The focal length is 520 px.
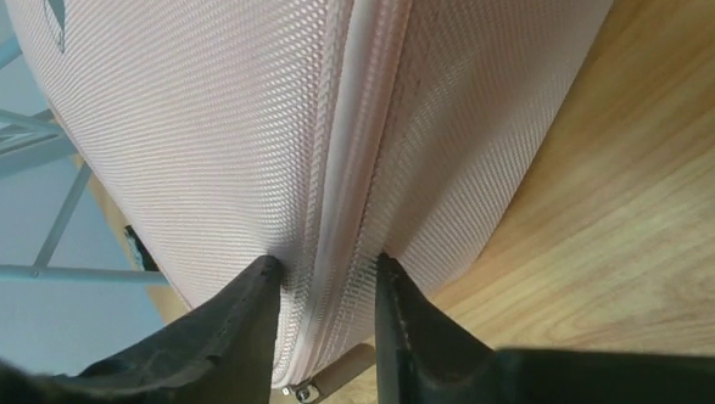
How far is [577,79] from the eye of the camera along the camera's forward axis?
0.506ft

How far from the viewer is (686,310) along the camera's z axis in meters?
0.158

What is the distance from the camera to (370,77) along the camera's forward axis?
3.60 inches

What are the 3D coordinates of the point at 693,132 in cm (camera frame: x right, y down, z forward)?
(8.7, -1.8, 13.7)

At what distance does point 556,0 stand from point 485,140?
0.038m

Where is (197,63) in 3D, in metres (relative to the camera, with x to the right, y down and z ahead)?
(-0.038, -0.032, 0.121)

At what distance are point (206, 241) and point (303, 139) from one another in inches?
3.07

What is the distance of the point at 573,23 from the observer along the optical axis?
0.132m

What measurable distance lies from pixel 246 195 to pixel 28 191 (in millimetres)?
459

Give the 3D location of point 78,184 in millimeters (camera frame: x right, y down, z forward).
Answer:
(-273, -17, 500)

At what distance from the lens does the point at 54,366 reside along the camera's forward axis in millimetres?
837

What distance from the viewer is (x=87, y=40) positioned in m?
0.166

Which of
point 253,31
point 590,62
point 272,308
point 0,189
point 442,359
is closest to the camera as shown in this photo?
point 442,359

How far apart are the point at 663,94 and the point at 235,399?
0.129 meters

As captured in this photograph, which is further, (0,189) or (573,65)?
(0,189)

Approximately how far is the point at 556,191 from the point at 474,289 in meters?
0.068

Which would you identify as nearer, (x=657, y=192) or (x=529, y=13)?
(x=529, y=13)

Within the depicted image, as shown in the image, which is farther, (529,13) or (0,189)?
(0,189)

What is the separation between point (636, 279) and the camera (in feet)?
0.546

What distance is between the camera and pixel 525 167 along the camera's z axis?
17.7 cm

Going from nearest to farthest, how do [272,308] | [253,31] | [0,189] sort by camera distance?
[253,31] → [272,308] → [0,189]

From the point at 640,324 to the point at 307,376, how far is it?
0.109m

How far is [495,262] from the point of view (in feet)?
0.693
